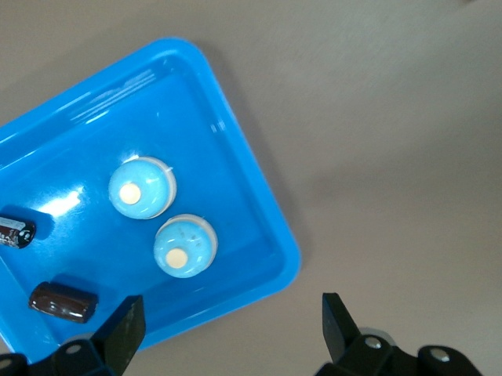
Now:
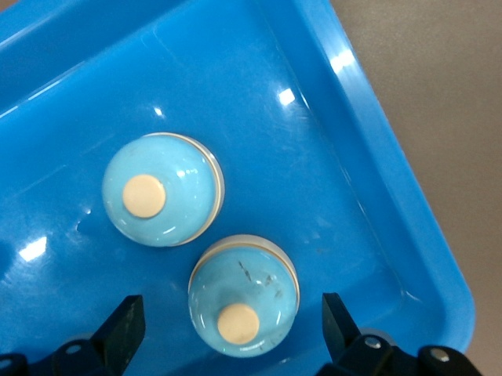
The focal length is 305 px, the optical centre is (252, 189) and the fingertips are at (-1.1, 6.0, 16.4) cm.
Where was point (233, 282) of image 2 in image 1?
[175, 238]
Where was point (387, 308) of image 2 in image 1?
[265, 256]
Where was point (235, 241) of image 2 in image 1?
[180, 217]
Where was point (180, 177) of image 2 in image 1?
[148, 183]
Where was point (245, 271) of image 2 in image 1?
[182, 232]
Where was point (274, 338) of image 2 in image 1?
[198, 268]
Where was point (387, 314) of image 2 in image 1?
[265, 260]
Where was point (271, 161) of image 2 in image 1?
[203, 173]
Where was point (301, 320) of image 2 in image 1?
[219, 262]
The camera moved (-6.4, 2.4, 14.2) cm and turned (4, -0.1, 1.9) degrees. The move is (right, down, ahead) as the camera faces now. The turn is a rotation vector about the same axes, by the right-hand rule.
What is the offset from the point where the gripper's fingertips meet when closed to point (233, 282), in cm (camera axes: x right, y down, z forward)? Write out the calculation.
In image 1: (175, 238)
Lens distortion: small
Corrected for the turn = (175, 238) rotated by (-4, 0.1, -1.9) degrees = (177, 263)
Disparity in x = 177 - 233 = -56 px
Pixels from centre = 177 - 252 = -75 px
Depth = (focal length × move right - pixels from centre × move ahead) / disparity = (305 × (-6.4) - (-75) × 14.2) / (-56) = (-1952 - (-1065)) / (-56) = -887 / (-56) = 15.8 cm
Right of the camera = (x - centre x) × depth / focal length = (233 - 252) × 15.8 / 305 = -1.0 cm
Down from the camera = (y - centre y) × depth / focal length = (282 - 189) × 15.8 / 305 = 4.8 cm
Offset = (right, down, depth) - fingertips = (-1.0, 4.8, 15.8) - (-1.1, 6.0, 16.4) = (0.1, -1.2, -0.6) cm
Would the fingertips close on that exact spot? maybe
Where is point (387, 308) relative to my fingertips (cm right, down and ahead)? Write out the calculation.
In image 1: (265, 256)
Lens distortion: small
Corrected for the turn = (265, 256) rotated by (-4, 0.1, -1.9) degrees = (268, 278)
Disparity in x = 268 - 387 = -119 px
Pixels from centre = 268 - 252 = 16 px
Depth = (focal length × move right - pixels from centre × move ahead) / disparity = (305 × (-6.4) - 16 × 14.2) / (-119) = (-1952 - 227.2) / (-119) = -2179.2 / (-119) = 18.3 cm
Right of the camera = (x - centre x) × depth / focal length = (387 - 252) × 18.3 / 305 = 8.1 cm
Down from the camera = (y - centre y) × depth / focal length = (308 - 189) × 18.3 / 305 = 7.1 cm
Offset = (right, down, depth) - fingertips = (8.1, 7.1, 18.3) - (-1.1, 6.0, 16.4) = (9.2, 1.1, 1.9) cm
Would the fingertips close on that exact spot? no
